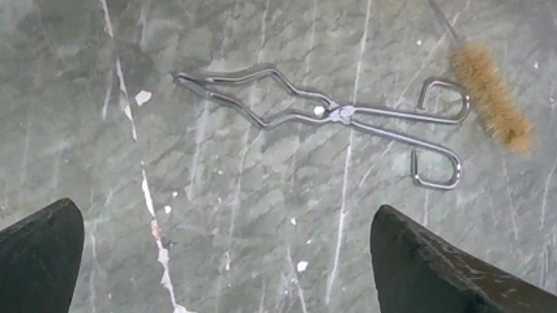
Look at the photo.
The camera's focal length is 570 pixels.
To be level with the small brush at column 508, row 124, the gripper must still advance 19 cm.
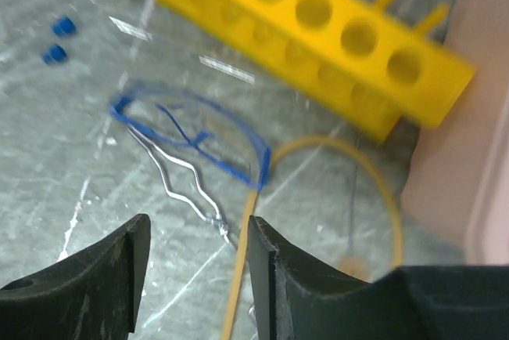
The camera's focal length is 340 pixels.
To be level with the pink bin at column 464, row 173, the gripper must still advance 4 cm.
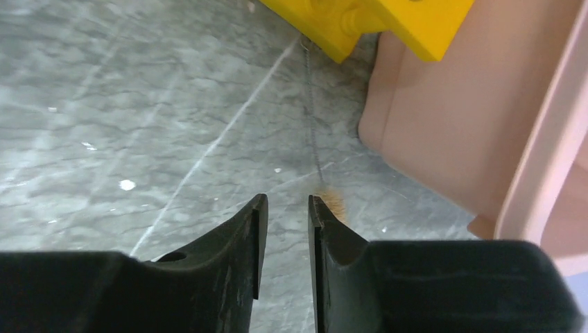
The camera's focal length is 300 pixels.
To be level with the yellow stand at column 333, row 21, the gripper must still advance 11 cm.
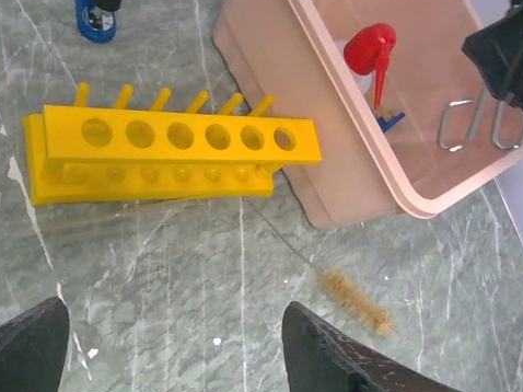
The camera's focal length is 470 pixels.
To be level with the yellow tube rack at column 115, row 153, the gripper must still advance 18 cm.
